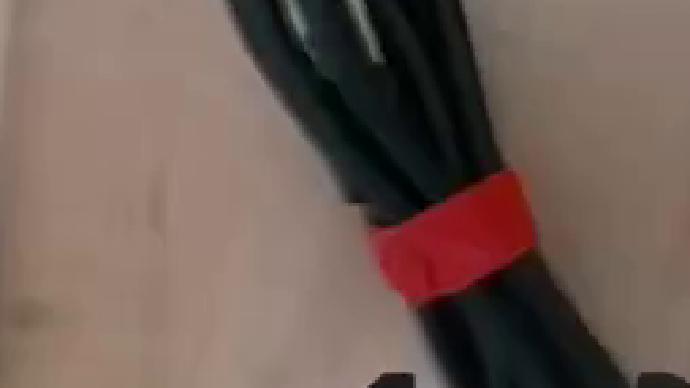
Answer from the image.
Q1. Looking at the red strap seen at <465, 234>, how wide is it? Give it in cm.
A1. 1.3 cm

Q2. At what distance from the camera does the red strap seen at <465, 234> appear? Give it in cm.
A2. 13.2 cm

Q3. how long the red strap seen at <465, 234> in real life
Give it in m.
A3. 0.024 m

